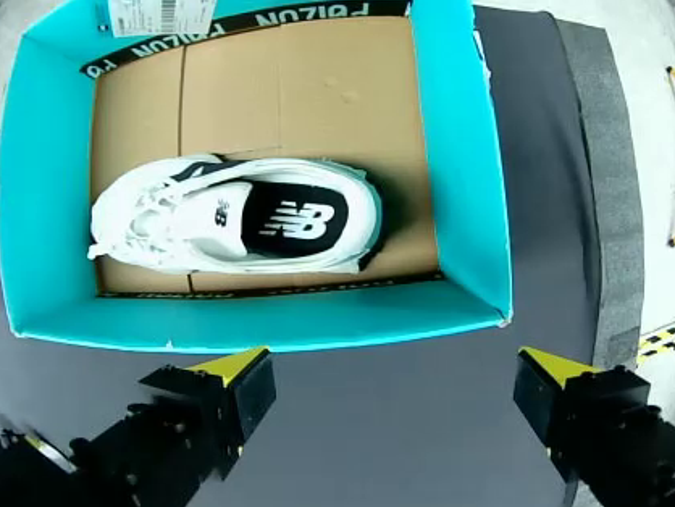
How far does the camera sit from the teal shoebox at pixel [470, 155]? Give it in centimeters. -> 19.4 cm
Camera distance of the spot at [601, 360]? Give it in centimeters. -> 32.0 cm
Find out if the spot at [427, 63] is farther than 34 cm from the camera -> No
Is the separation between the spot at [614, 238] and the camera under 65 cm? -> Yes
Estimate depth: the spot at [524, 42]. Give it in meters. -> 0.290 m
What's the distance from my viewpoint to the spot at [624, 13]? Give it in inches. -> 35.4 in
